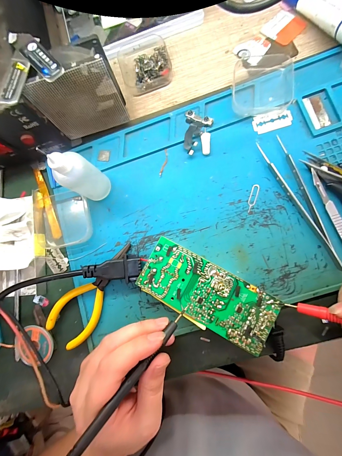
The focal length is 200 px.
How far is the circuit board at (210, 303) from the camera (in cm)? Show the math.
Endpoints: (145, 263), (270, 332)
True size ≈ 14.8 cm
Apparent size = √((270 − 145)² + (332 − 263)²) = 143 px
Distance from the camera = focal length × true size / apparent size = 200 × 14.8 / 143 = 20.7 cm
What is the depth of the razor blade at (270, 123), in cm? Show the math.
Endpoints: (252, 126), (292, 116)
True size ≈ 4.7 cm
Apparent size = √((292 − 252)² + (126 − 116)²) = 41 px
Distance from the camera = focal length × true size / apparent size = 200 × 4.7 / 41 = 22.9 cm
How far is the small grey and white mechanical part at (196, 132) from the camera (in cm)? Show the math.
Endpoints: (192, 110), (190, 156)
True size ≈ 5.3 cm
Apparent size = √((192 − 190)² + (156 − 110)²) = 46 px
Distance from the camera = focal length × true size / apparent size = 200 × 5.3 / 46 = 23.0 cm
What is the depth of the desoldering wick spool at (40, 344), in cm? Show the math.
Endpoints: (31, 325), (31, 366)
True size ≈ 4.8 cm
Apparent size = 366 − 325 = 41 px
Distance from the camera = focal length × true size / apparent size = 200 × 4.8 / 41 = 23.4 cm
